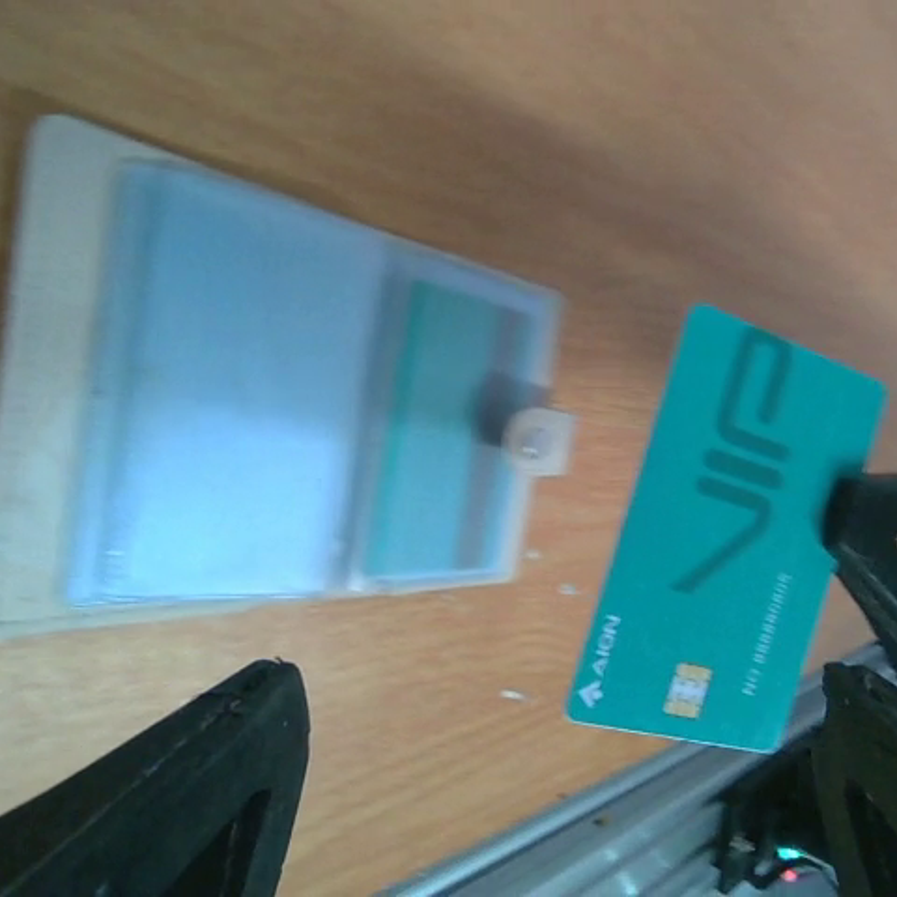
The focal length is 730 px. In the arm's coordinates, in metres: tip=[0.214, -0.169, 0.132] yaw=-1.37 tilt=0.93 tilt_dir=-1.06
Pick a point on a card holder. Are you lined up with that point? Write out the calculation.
Card holder: pixel (262, 393)
Spot straight below the gripper: (172, 526)
Gap right in the image: about 0.023 m
Gap up in the image: about 0.028 m
Image right, in the arm's axes = (cos(yaw), sin(yaw)) = (cos(-1.37), sin(-1.37)) = (0.199, -0.980)
Image up, in the arm's axes = (-sin(yaw), cos(yaw)) = (0.980, 0.199)
Move = gap right * image right + gap up * image up = 0.023 * (0.199, -0.980) + 0.028 * (0.980, 0.199) = (0.032, -0.017) m
Target = tip + move = (0.214, -0.169) + (0.032, -0.017) = (0.246, -0.186) m
Distance to move = sqrt(0.032^2 + (-0.017)^2) = 0.036 m
Lined up (within 0.02 m)? 0.036 >= 0.02, so no
